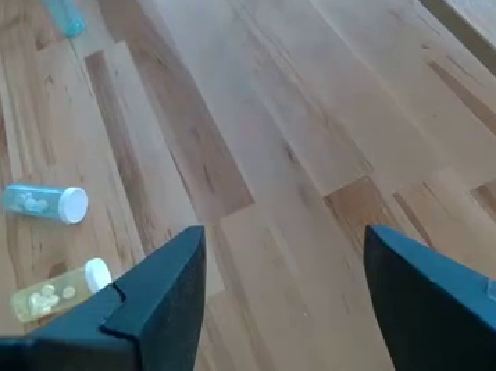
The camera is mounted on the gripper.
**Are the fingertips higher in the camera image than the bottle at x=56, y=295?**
yes

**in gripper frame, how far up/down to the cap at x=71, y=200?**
down by 87 mm

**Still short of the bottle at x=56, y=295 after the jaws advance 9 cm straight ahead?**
yes

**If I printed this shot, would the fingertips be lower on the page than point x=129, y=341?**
no

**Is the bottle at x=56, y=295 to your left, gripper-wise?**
yes

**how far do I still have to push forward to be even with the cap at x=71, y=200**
about 209 mm

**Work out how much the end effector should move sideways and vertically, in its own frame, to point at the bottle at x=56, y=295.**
left by 145 mm, down by 137 mm

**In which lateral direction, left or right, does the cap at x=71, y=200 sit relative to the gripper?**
left

